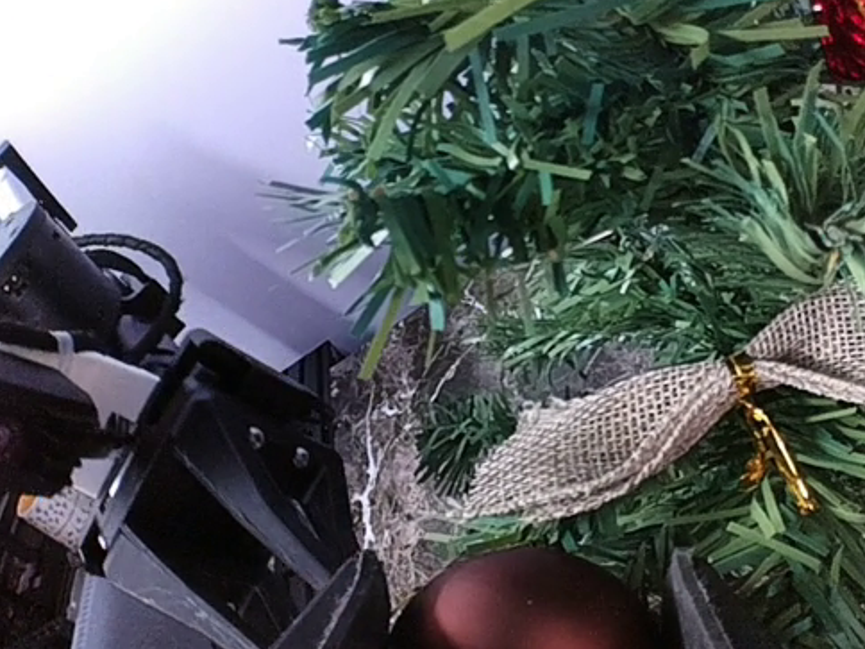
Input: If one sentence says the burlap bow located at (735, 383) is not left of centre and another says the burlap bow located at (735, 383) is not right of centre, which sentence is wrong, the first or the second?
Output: the second
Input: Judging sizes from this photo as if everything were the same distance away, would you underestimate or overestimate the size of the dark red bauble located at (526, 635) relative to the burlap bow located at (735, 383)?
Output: overestimate
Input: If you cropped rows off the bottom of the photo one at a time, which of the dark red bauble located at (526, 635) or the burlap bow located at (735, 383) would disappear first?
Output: the dark red bauble
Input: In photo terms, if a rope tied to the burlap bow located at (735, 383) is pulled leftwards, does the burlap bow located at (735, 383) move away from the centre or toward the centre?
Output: toward the centre
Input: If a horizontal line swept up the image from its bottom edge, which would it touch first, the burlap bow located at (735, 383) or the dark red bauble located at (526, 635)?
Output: the dark red bauble
